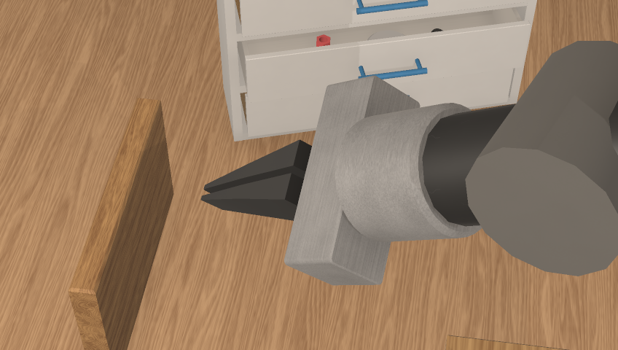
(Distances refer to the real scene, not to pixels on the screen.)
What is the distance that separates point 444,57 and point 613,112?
5.042 feet

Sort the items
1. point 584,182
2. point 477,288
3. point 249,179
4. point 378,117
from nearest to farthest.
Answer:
point 584,182 → point 378,117 → point 249,179 → point 477,288

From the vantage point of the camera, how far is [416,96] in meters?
2.105

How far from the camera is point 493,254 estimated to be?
193.8cm

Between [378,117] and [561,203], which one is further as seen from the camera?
[378,117]

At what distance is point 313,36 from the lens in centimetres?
210.3

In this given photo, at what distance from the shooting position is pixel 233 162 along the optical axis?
6.834ft

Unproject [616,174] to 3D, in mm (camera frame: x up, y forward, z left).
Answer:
(0, 457, -128)

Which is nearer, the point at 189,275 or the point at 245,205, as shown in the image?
the point at 245,205

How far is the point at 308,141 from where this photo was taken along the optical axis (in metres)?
2.120

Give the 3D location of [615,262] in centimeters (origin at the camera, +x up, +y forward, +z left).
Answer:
(-15.2, 192.7, -53.5)

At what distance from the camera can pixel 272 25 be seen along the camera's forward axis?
1.906 meters

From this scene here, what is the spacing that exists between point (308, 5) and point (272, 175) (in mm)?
1277

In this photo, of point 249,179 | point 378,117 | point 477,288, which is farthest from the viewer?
point 477,288

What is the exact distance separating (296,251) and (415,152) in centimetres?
9.7

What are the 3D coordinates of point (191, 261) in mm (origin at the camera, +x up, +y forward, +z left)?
(-151, 1927, 206)

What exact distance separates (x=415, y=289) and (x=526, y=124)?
1433 mm

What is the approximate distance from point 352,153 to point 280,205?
0.082 meters

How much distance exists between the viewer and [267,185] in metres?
0.636

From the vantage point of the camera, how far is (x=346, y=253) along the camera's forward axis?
580 millimetres

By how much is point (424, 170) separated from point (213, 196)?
193 millimetres

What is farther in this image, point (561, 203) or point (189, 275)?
point (189, 275)

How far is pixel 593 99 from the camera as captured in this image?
0.476 m
